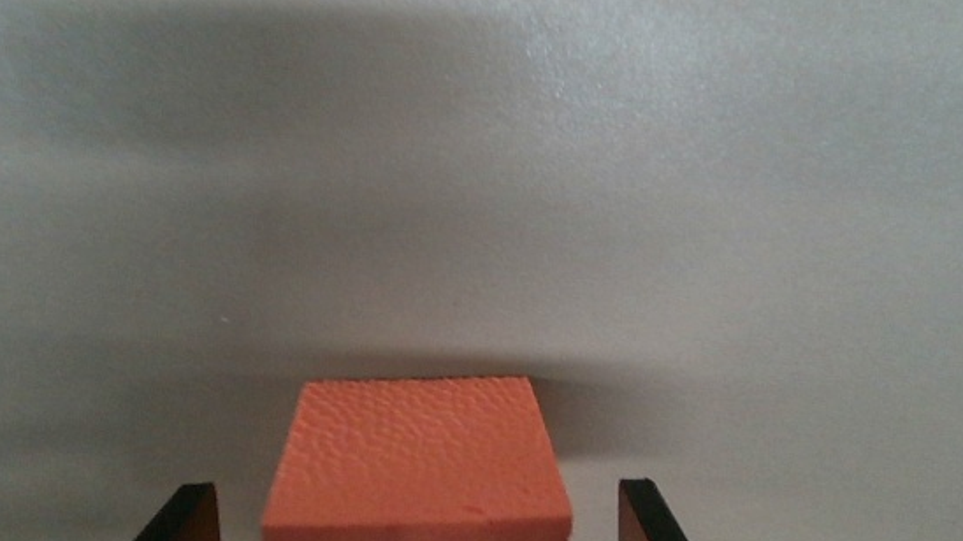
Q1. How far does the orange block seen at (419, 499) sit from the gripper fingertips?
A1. approx. 3.1 cm

